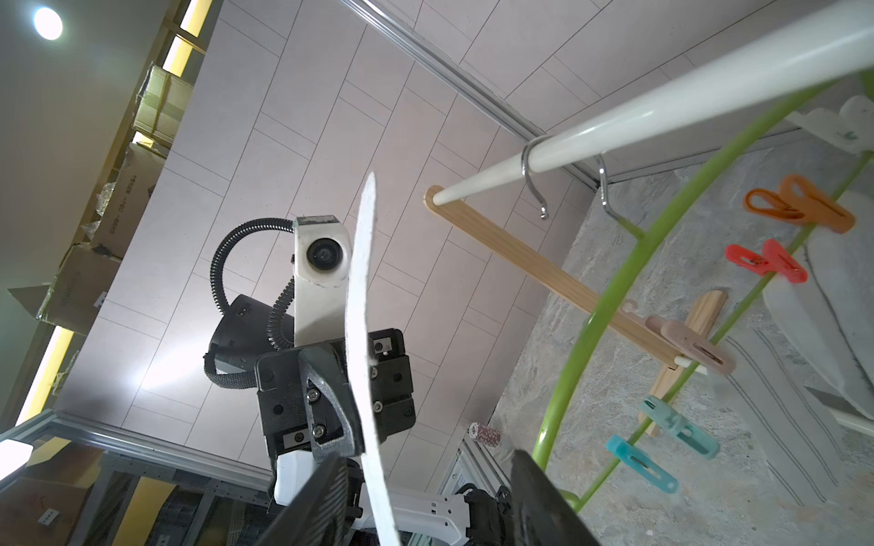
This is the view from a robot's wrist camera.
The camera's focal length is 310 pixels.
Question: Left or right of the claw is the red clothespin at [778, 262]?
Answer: right

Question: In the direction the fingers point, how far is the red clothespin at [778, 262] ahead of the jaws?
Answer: around 13.4 cm

